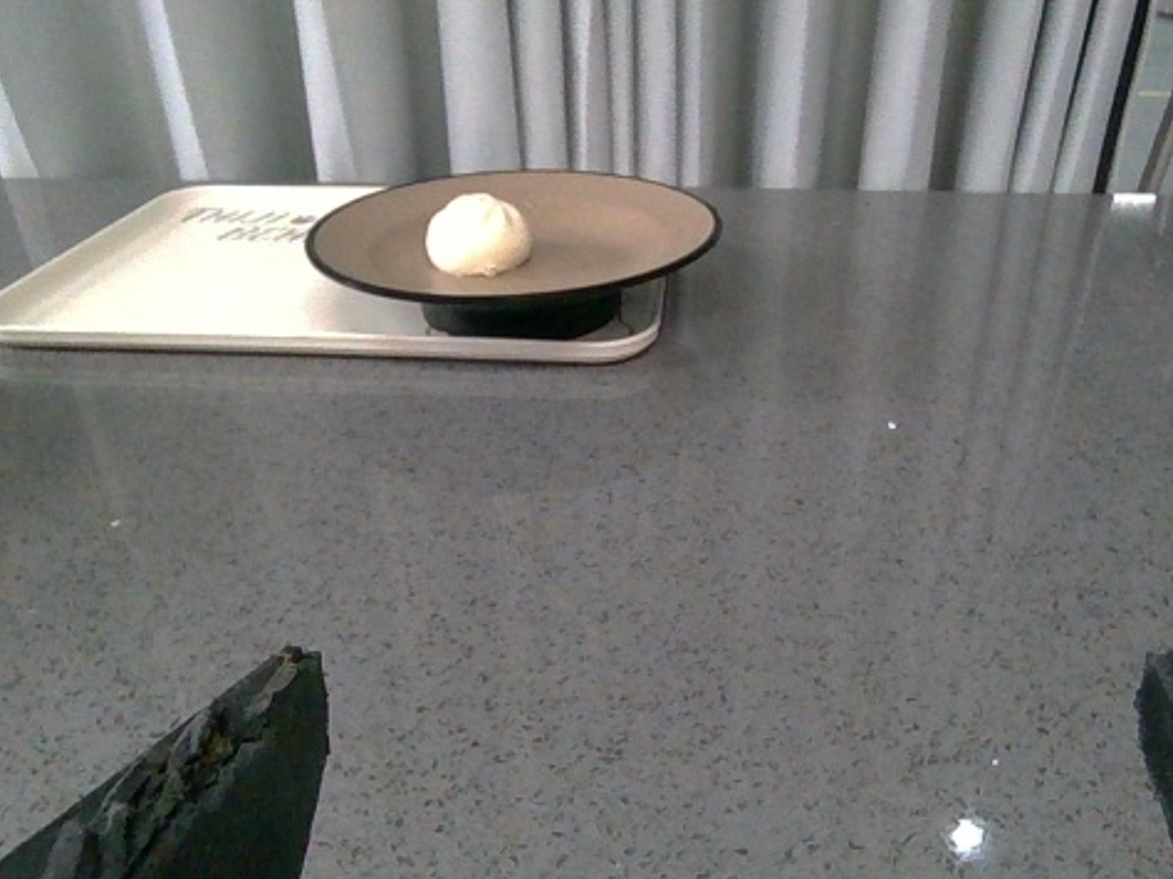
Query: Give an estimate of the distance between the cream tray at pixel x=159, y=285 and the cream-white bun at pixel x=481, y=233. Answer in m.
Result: 0.220m
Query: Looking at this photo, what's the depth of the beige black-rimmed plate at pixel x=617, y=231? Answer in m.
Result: 0.598m
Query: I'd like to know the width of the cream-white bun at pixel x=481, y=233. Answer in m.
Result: 0.057m
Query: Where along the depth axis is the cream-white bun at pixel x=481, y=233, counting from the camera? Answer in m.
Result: 0.532m
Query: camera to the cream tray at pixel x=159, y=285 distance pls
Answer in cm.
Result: 60.1cm
